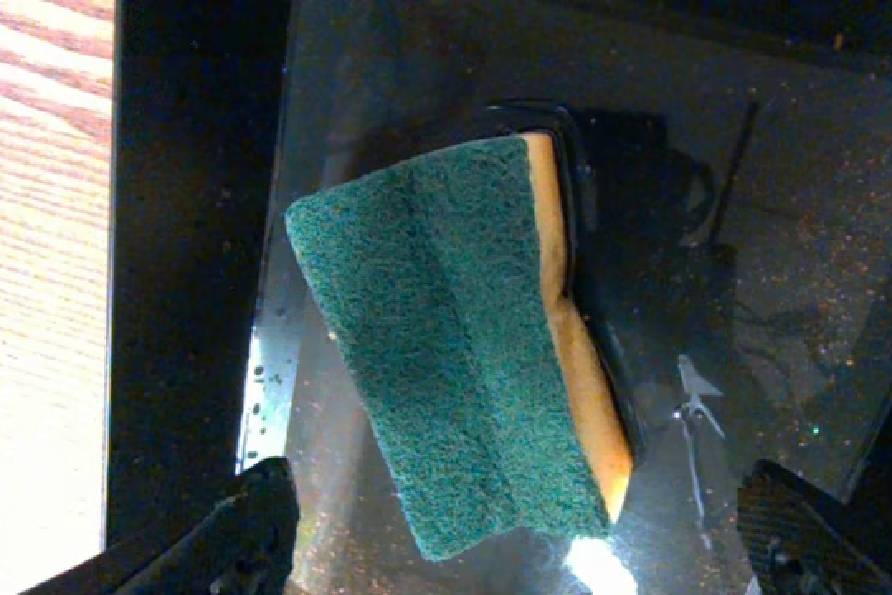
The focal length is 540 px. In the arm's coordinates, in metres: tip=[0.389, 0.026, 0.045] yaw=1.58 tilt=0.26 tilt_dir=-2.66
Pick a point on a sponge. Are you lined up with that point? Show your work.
Sponge: pixel (456, 349)
Spot straight below the gripper: (524, 438)
Gap right in the image ≈ -0.015 m
Gap up in the image ≈ 0.018 m
Image right, in the arm's axes = (cos(yaw), sin(yaw)) = (cos(1.58), sin(1.58)) = (-0.009, 1.000)
Image up, in the arm's axes = (-sin(yaw), cos(yaw)) = (-1.000, -0.009)
Move = gap right × image right + gap up × image up = -0.015 × (-0.009, 1.000) + 0.018 × (-1.000, -0.009) = (-0.018, -0.015) m
Target = tip + move = (0.389, 0.026) + (-0.018, -0.015) = (0.371, 0.011) m
Distance to move = √((-0.018)² + (-0.015)²) = 0.023 m
Lined up (within 0.02 m)? 0.023 ≥ 0.02, so no
